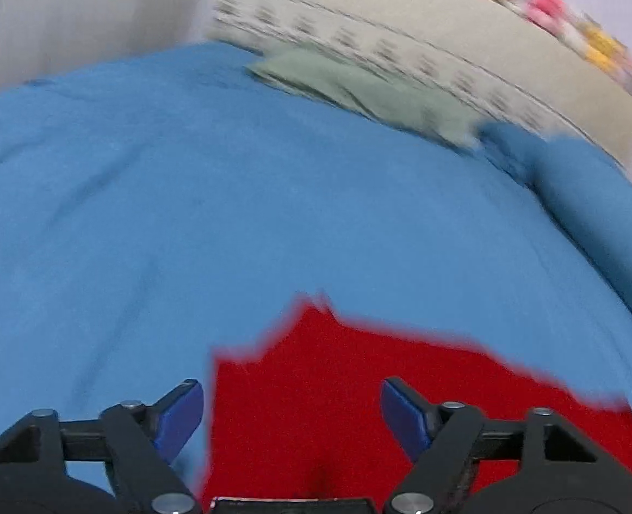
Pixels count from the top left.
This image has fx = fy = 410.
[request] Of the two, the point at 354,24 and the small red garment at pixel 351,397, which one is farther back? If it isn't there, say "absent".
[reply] point at 354,24
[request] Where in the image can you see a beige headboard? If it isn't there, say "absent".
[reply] 406,26
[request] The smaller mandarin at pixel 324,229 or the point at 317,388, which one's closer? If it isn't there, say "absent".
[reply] absent
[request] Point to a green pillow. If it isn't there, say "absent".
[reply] 351,86
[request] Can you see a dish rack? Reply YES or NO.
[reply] NO
